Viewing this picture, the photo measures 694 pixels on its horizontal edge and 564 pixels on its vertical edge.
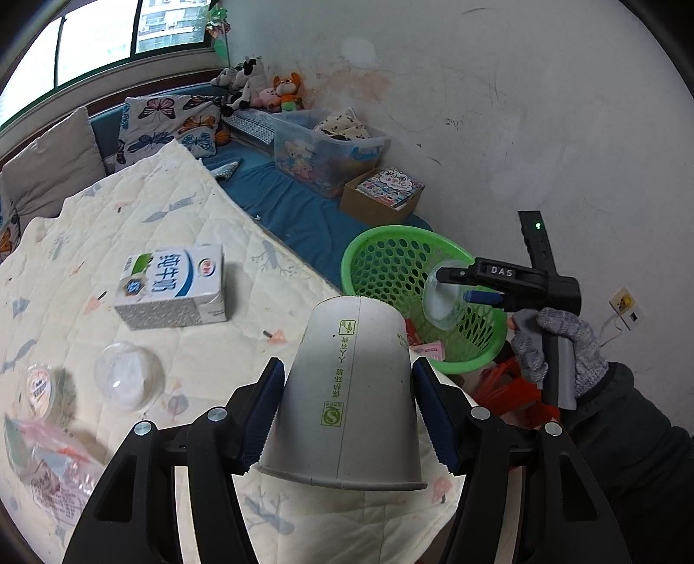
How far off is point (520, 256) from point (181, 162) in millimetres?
1046

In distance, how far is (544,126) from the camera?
20.82 inches

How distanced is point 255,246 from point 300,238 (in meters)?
0.513

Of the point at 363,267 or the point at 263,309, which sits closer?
the point at 263,309

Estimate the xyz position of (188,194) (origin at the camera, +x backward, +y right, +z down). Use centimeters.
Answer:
(-34.0, -24.4, -15.6)

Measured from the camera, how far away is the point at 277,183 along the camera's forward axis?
981 millimetres

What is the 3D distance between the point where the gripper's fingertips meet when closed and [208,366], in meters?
0.139

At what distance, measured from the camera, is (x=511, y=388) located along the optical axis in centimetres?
66.4

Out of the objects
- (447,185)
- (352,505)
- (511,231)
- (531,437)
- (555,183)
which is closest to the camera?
(531,437)

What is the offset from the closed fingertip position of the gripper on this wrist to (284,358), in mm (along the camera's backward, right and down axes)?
(-93, -53, 20)

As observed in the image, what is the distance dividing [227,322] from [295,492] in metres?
0.160

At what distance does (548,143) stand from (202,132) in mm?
1532

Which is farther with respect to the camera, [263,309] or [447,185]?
[447,185]

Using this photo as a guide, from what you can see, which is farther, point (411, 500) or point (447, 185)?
point (447, 185)

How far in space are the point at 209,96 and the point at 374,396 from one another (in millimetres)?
1753

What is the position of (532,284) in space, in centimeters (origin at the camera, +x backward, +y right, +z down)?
(-21.1, 17.8, -1.0)

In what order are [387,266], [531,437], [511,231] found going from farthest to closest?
1. [511,231]
2. [387,266]
3. [531,437]

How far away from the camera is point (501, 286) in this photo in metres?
0.243

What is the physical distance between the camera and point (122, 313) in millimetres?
174

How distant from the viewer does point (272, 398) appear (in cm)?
9.6

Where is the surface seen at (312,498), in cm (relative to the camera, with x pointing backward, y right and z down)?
(-15.3, -2.4, 14.9)

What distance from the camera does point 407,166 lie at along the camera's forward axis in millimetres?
968

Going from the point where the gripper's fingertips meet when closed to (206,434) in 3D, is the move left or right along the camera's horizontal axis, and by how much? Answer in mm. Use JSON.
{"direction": "left", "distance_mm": 41}

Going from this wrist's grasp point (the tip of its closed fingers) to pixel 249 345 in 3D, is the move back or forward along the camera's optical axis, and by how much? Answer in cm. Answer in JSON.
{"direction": "forward", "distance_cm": 9.2}

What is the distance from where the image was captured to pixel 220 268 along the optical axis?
21.6 cm

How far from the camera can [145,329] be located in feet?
0.659

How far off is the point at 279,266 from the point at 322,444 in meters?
0.232
